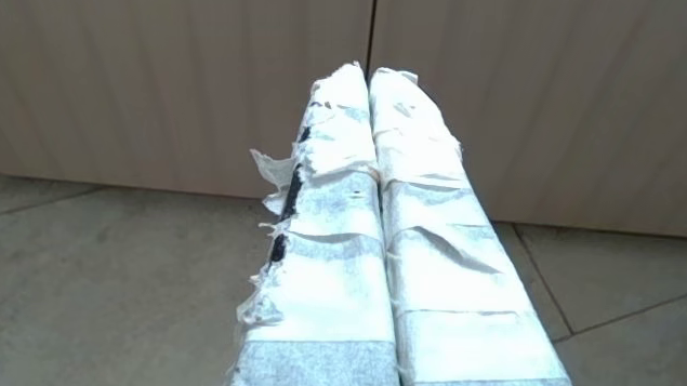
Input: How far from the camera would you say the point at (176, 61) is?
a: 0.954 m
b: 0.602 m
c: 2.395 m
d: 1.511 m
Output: b
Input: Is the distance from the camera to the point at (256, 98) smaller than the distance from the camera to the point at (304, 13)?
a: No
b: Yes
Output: a
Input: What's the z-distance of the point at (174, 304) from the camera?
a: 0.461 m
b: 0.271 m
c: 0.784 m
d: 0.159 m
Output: c
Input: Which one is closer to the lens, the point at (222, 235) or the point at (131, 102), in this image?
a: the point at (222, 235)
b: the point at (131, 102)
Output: b
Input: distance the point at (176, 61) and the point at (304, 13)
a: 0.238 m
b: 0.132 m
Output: b
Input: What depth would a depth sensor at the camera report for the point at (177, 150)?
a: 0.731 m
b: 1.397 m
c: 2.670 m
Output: a
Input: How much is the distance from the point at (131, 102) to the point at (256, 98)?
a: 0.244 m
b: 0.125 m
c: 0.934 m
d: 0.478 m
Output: b
